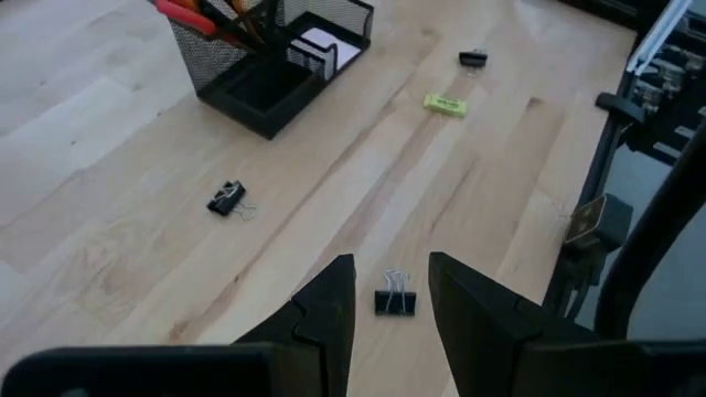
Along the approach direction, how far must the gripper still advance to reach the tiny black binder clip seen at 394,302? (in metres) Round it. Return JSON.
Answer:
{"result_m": 0.15}
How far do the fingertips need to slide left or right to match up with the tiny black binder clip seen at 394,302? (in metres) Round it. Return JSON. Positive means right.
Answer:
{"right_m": 0.02}
